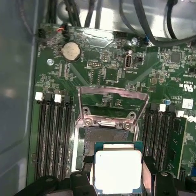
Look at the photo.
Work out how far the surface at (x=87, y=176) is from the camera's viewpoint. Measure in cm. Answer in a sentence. It's roughly 10.8 centimeters from the lens.
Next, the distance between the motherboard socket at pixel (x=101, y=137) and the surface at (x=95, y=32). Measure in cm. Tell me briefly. Best guess: 12.4 centimeters.
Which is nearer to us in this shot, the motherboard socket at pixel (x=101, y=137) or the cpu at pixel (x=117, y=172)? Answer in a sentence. The cpu is closest.
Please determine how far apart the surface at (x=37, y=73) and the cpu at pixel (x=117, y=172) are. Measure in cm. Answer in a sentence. They're about 14.0 centimeters apart.
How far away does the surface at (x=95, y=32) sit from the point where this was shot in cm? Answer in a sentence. It's 19.1 centimeters away.
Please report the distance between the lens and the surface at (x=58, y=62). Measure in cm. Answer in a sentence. The depth is 19.4 centimeters.
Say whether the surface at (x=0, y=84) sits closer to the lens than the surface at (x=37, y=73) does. Yes.
